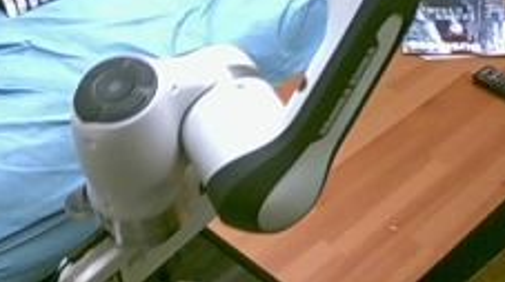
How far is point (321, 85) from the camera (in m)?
0.692
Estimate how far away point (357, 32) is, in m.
0.681
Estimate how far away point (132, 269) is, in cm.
85.2
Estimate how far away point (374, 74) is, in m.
0.714
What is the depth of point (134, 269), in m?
0.855
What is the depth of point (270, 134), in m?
0.716
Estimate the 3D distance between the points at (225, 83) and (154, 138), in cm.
8.3
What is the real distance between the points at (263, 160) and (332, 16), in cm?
12.8
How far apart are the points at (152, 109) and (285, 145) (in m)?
0.112
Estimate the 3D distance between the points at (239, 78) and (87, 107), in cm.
13.5
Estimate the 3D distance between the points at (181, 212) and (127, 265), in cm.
8.2
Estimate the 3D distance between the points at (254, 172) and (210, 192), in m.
0.049
